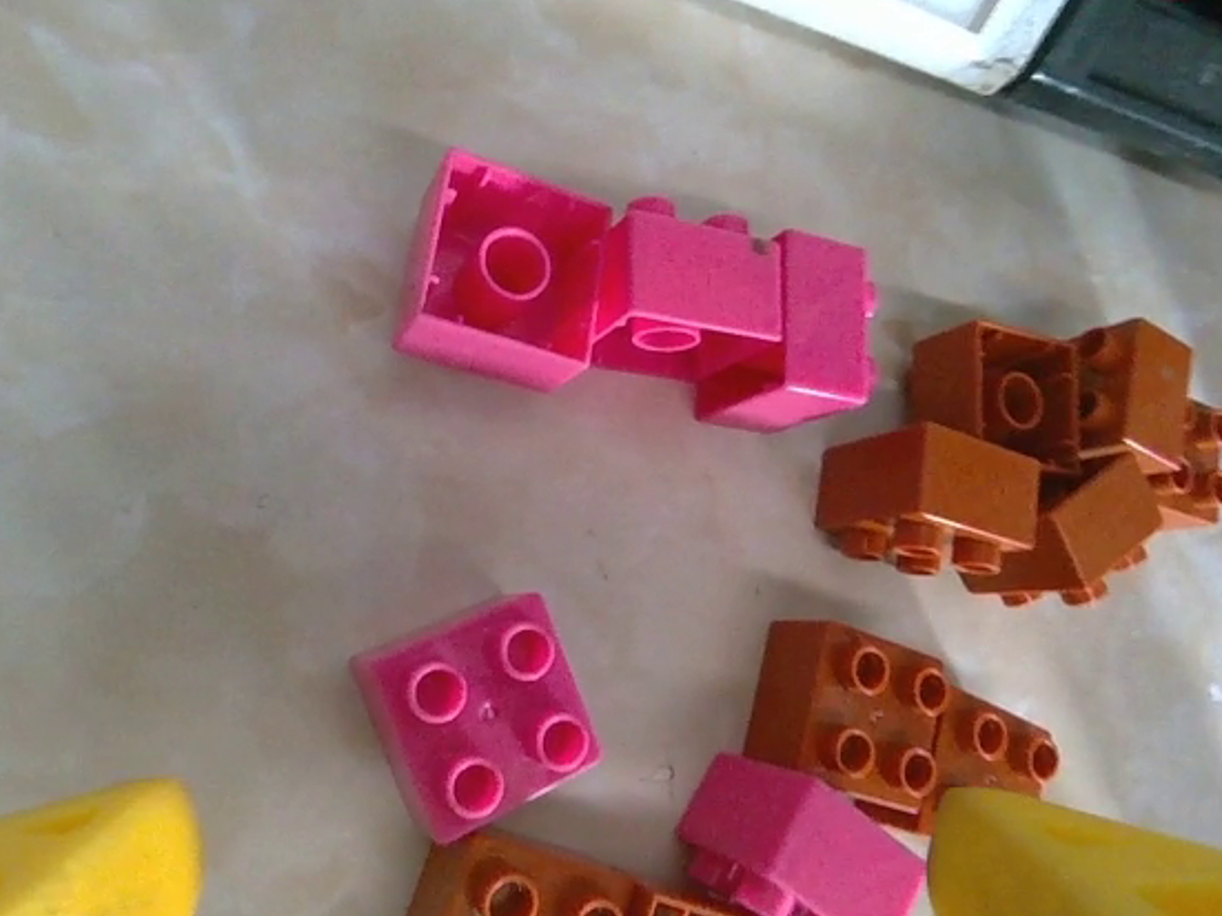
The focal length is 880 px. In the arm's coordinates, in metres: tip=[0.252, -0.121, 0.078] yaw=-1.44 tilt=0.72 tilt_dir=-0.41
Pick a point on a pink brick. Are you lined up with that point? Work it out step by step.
Pink brick: at (795, 852)
Spot straight below the gripper: (438, 767)
Offset right in the image ≈ 0.061 m
Offset up in the image ≈ -0.015 m
Image right, in the arm's axes = (cos(yaw), sin(yaw)) = (cos(-1.44), sin(-1.44)) = (0.130, -0.991)
Image up, in the arm's axes = (-sin(yaw), cos(yaw)) = (0.991, 0.130)
Move = offset right · image right + offset up · image up = 0.061 · (0.130, -0.991) + (-0.015) · (0.991, 0.130) = (-0.007, -0.062) m
Target = tip + move = (0.252, -0.121) + (-0.007, -0.062) = (0.245, -0.183) m
Length of the move = √((-0.007)² + (-0.062)²) = 0.062 m
Lined up (within 0.02 m)? 0.062 ≥ 0.02, so no
